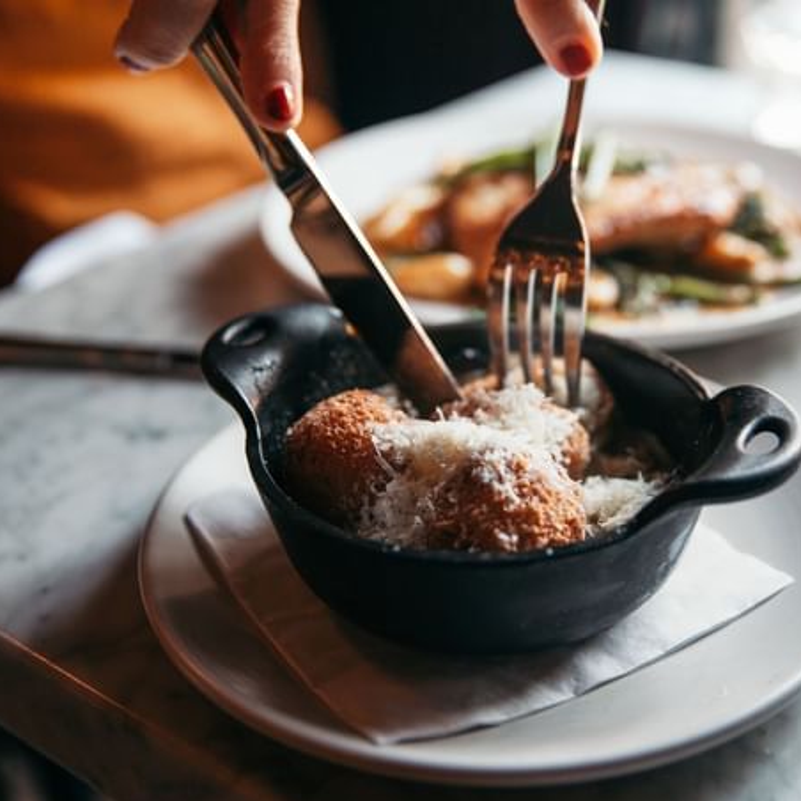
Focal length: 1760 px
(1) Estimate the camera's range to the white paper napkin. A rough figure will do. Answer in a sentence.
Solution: The estimated depth of the white paper napkin from the camera is 480 millimeters.
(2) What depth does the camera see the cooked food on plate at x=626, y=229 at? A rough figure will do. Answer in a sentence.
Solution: The distance from the camera to the cooked food on plate at x=626, y=229 is 806 millimeters.
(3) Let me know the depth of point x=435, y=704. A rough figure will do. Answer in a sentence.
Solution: Judging by eye, point x=435, y=704 is 472 millimeters from the camera.
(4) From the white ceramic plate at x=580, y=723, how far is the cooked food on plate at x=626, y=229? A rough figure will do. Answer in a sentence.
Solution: Measured in 3D, the distance from the white ceramic plate at x=580, y=723 to the cooked food on plate at x=626, y=229 is 378 millimeters.
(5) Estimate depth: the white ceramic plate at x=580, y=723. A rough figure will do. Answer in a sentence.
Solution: In camera coordinates, the white ceramic plate at x=580, y=723 has a depth of 469 millimeters.
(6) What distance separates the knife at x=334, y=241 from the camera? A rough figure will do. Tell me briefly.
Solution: The depth at the knife at x=334, y=241 is 557 millimeters.
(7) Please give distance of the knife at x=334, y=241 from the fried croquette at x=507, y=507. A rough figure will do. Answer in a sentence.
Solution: The knife at x=334, y=241 and the fried croquette at x=507, y=507 are 128 millimeters apart.
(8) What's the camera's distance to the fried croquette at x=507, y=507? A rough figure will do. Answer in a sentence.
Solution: The z-distance from the camera to the fried croquette at x=507, y=507 is 473 millimeters.
